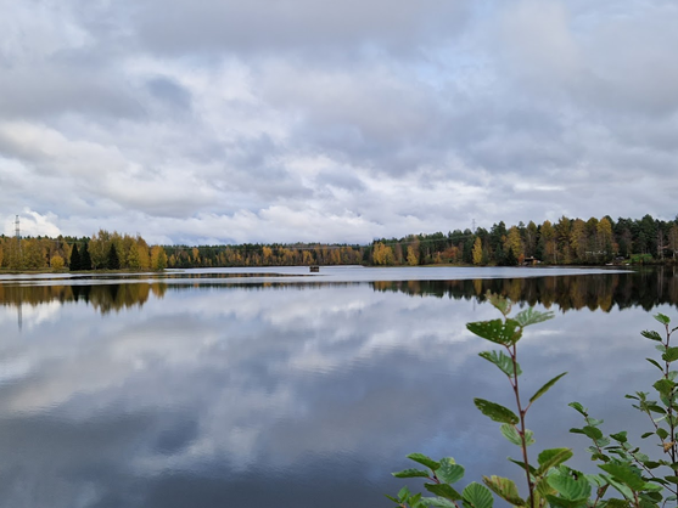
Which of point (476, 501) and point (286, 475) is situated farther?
point (286, 475)

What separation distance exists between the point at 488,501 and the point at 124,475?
9.44m

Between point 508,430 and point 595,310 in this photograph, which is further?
point 595,310

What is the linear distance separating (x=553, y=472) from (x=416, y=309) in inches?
1318

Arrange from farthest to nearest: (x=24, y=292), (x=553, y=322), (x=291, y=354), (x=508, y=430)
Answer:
(x=24, y=292)
(x=553, y=322)
(x=291, y=354)
(x=508, y=430)

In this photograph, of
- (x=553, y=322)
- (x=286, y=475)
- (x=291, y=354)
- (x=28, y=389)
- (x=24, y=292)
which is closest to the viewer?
(x=286, y=475)

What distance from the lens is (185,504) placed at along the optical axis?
8.05 meters

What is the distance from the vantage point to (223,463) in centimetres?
973

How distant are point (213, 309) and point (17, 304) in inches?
634

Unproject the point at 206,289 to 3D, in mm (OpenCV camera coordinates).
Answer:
(-15447, 4388, 58718)

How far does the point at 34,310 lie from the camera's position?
34.9 meters

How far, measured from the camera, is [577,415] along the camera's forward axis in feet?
39.9

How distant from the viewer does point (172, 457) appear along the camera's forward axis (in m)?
10.1

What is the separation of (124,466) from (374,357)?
11091 millimetres

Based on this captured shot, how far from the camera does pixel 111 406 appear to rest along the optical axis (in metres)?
13.5

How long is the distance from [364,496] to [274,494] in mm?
1530

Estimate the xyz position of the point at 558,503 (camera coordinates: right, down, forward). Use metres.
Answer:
(0.61, 0.70, 1.37)

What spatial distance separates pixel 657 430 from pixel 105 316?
3355 cm

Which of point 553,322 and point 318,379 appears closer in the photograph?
point 318,379

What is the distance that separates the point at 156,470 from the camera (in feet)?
30.9

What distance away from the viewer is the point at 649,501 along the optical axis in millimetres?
2213

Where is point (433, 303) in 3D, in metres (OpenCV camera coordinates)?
(7.18, 3.87, 38.23)

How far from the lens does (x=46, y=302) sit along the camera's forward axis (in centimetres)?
4107
